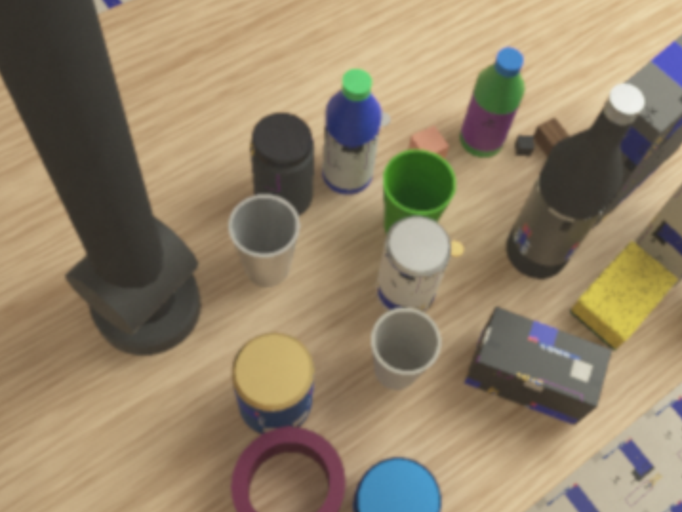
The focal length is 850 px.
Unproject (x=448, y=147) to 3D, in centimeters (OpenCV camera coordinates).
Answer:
(12.7, -12.7, 99.0)

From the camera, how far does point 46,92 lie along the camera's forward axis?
1.676 feet

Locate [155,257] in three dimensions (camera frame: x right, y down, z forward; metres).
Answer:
(-0.161, 0.002, 0.774)

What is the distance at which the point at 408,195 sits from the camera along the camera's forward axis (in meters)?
0.963

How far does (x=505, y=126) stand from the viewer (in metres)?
0.964

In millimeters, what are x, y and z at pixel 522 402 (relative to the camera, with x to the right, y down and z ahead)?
(192, 155, 882)

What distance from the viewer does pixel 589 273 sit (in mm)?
962

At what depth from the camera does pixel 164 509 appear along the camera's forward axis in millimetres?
837

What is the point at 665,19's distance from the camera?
113.2 cm

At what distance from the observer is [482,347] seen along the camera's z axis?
83.7 centimetres

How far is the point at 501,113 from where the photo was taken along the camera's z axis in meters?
0.934

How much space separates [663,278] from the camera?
0.921 m
